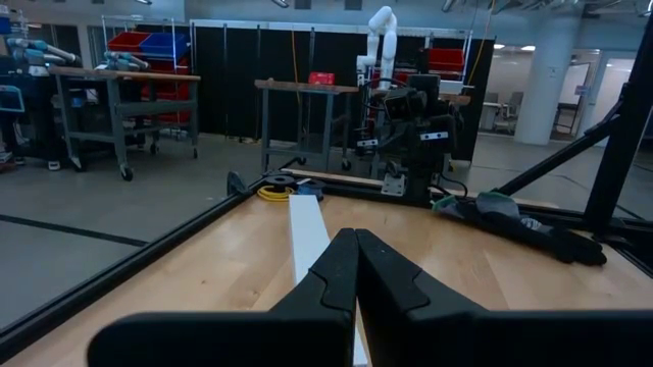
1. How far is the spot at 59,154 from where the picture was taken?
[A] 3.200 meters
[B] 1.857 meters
A
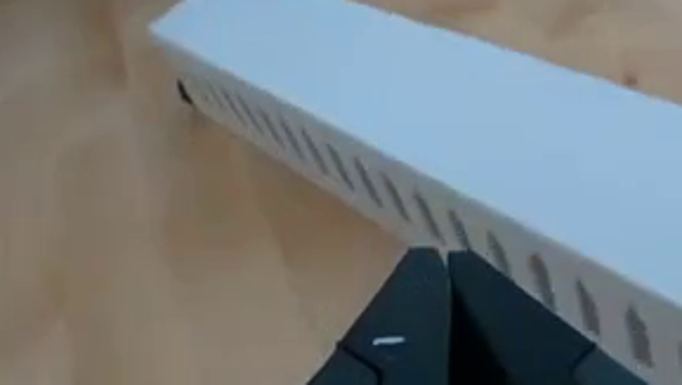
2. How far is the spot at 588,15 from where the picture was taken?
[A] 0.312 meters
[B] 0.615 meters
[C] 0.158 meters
A
